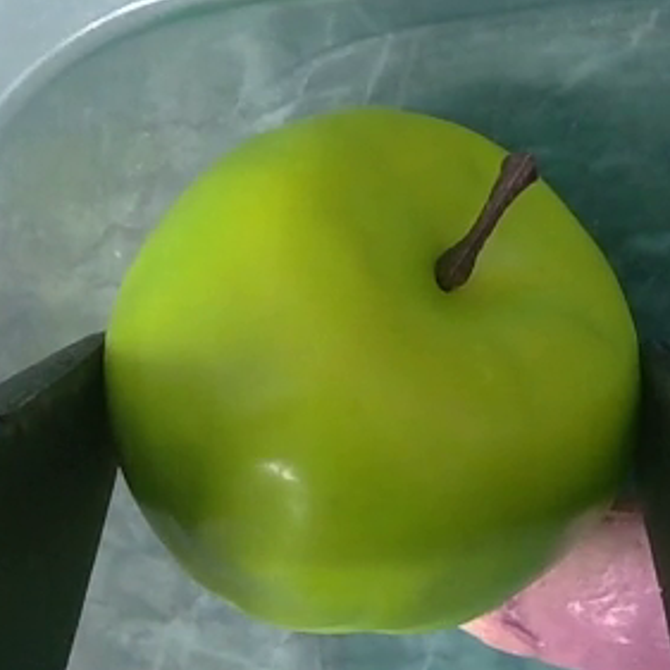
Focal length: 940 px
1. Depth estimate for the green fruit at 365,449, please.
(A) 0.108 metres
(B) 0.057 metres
(A)
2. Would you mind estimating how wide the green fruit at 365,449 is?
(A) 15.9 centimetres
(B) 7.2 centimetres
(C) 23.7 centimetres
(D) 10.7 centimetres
(B)
